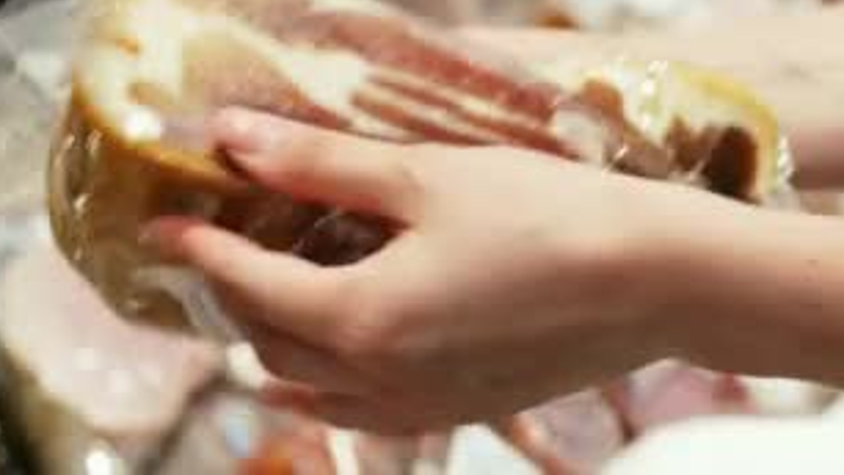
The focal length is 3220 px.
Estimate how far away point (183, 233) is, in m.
1.01
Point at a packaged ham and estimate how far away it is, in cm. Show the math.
Location: (315, 78)
Opposite edges: (67, 111), (768, 122)
Apparent span = √((768 - 67)² + (122 - 111)²) = 701 px
Actual span ≈ 23.0 cm
Depth = focal length · actual span / apparent span = 3220 · 23.0 / 701 = 105.6 cm
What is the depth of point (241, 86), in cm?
104.3
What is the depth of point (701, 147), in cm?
110.4
